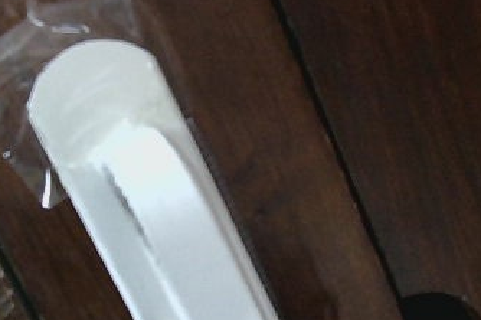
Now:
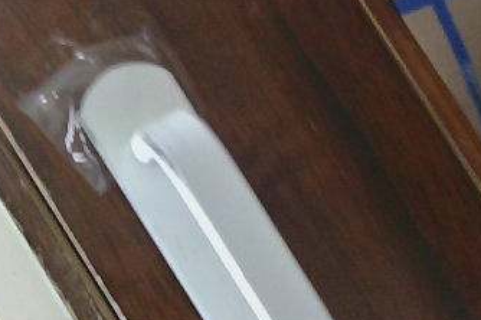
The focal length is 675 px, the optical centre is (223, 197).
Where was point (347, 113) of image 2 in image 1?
out of view
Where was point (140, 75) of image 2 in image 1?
moved
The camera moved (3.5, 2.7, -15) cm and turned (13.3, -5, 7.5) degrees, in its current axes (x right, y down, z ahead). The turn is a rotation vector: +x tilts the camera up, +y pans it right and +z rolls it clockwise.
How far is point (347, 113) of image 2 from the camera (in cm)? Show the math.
Same point in image 1: out of view, so can't triangulate
Depth: about 31.8 cm
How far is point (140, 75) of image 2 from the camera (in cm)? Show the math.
Same point in image 1: it moved, so can't triangulate
Depth: about 18.9 cm
